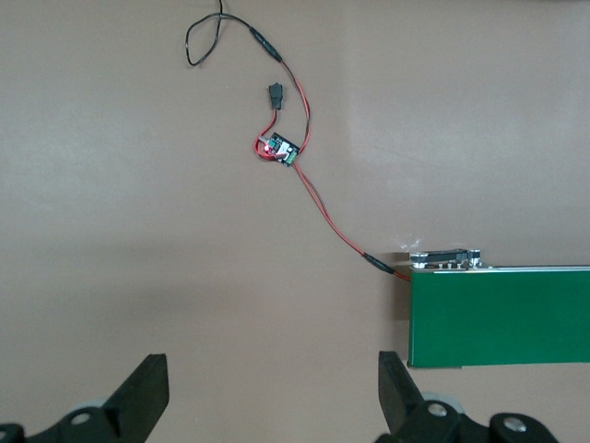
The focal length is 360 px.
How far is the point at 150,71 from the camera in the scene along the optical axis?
1.813ft

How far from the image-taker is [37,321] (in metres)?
0.585

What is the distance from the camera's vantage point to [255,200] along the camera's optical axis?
58.0 centimetres

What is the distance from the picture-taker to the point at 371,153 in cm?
57.9

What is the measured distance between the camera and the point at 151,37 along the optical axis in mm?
547

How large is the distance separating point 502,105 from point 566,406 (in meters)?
0.544

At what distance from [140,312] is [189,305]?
82 mm

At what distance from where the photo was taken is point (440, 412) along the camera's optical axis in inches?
4.03

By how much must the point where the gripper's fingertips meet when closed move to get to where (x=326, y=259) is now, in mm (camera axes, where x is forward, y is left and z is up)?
(430, -58, 6)

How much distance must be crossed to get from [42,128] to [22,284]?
0.254m

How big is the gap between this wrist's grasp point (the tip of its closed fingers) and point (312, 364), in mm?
482

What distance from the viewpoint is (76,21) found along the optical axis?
541 millimetres

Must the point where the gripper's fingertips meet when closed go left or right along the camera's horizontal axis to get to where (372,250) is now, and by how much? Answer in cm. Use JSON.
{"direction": "right", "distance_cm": 13.5}

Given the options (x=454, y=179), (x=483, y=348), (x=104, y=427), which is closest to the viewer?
(x=104, y=427)

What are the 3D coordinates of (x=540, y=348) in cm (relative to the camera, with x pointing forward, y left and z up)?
(54.9, -37.6, -19.0)

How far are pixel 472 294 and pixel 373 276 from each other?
15.2cm

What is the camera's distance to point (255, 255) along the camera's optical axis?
0.589 meters

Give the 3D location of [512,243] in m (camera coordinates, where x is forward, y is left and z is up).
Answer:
(0.603, -0.364, -0.030)

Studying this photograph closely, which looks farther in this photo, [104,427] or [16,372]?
[16,372]

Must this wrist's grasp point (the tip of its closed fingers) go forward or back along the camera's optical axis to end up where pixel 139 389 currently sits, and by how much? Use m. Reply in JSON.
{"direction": "back", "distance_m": 0.042}

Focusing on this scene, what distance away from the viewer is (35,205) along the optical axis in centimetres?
56.6

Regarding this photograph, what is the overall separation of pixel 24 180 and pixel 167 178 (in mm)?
225

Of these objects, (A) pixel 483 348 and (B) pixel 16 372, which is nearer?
(A) pixel 483 348

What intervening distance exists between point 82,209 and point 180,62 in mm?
281

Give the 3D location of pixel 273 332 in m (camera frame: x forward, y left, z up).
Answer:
(0.604, 0.042, -0.181)

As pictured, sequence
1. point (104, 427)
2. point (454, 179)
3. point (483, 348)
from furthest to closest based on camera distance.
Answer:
point (454, 179) → point (483, 348) → point (104, 427)

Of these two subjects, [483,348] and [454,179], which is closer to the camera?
[483,348]
